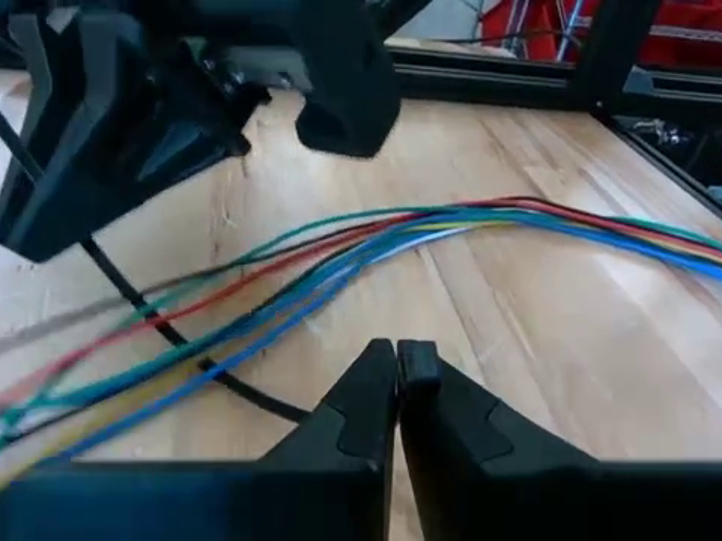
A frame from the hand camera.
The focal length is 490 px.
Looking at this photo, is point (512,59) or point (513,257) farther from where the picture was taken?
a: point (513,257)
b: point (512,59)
b

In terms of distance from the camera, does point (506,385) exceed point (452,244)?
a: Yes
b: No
b

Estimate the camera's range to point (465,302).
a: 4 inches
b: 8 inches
b

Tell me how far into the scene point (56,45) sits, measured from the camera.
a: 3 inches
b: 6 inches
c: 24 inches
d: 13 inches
b

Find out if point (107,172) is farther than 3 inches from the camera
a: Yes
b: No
a

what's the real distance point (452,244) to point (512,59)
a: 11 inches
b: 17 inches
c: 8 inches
a

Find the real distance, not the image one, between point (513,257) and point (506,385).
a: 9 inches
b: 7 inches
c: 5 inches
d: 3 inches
d

